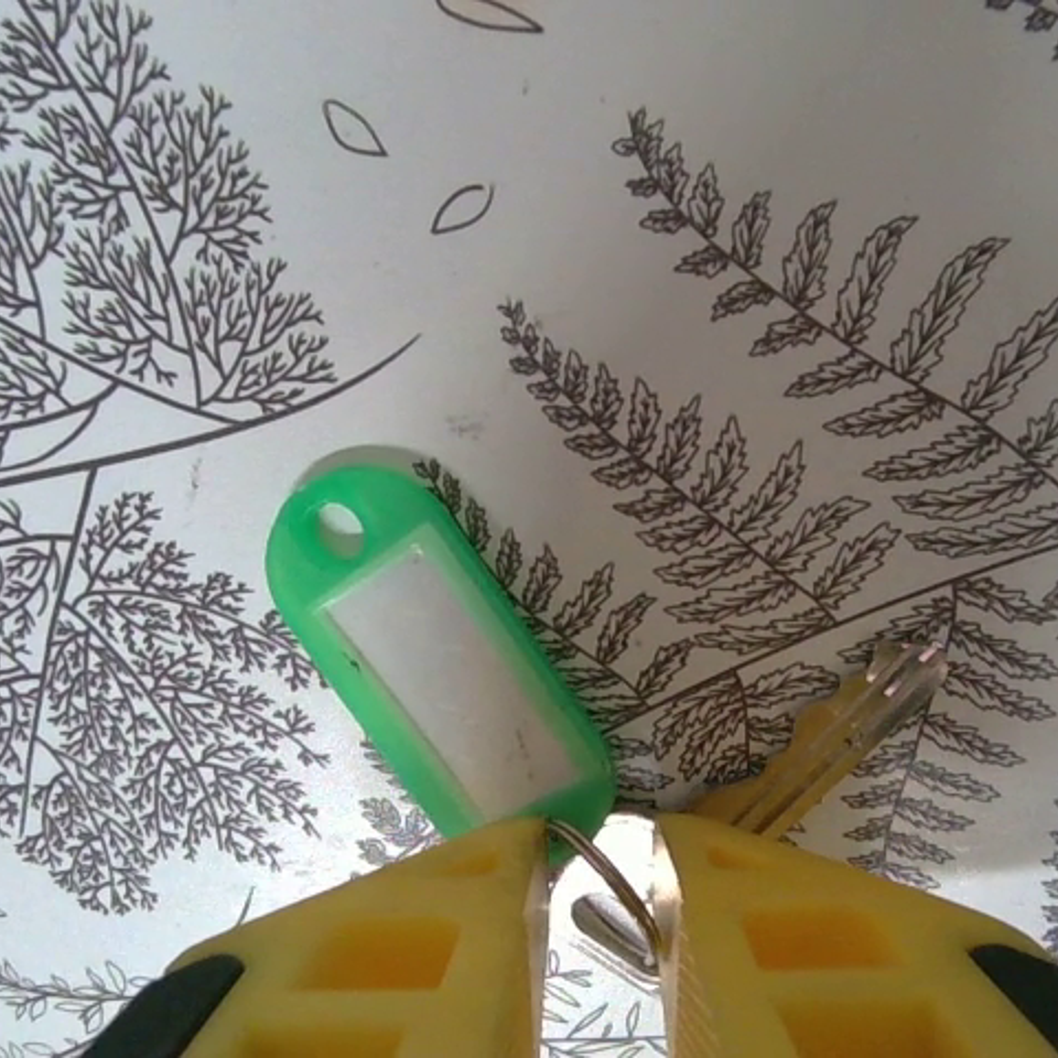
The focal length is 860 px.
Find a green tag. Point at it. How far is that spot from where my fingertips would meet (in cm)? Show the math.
Where the fingertips would meet: pixel (601, 856), depth ≈ 9.3 cm
Green tag: pixel (404, 622), depth ≈ 8.9 cm
Forward = object depth - fingertip depth = 8.9 - 9.3 = -0.4 cm
Right of the fingertips ≈ -2.0 cm
Down from the fingertips ≈ -2.6 cm
Straight-line distance = sqrt(forward^2 + right^2 + down^2) = sqrt((-0.4)^2 + (-2.0)^2 + (-2.6)^2) = 3.3 cm
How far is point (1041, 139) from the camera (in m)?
0.071
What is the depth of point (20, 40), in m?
0.081
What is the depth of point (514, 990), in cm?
6.3
